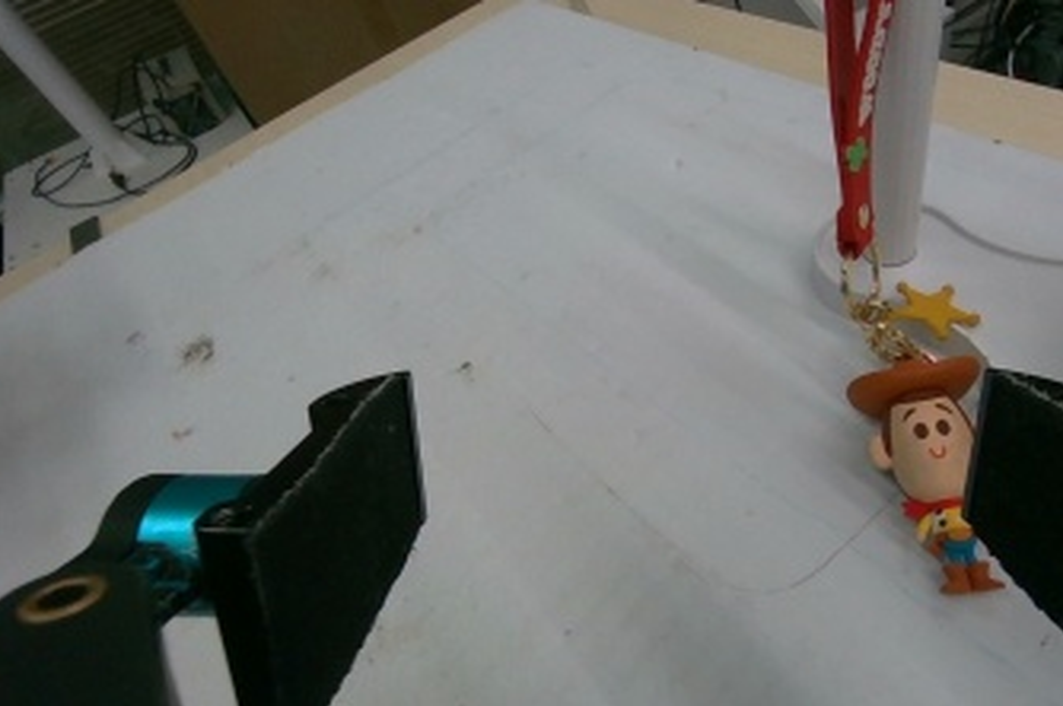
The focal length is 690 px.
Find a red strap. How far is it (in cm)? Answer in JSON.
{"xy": [851, 58], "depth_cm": 18.3}
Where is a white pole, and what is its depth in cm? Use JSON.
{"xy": [116, 154], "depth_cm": 180.2}
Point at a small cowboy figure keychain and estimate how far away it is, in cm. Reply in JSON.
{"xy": [908, 395], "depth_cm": 21.1}
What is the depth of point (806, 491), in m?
0.225
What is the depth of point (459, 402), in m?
0.285
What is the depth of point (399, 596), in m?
0.233
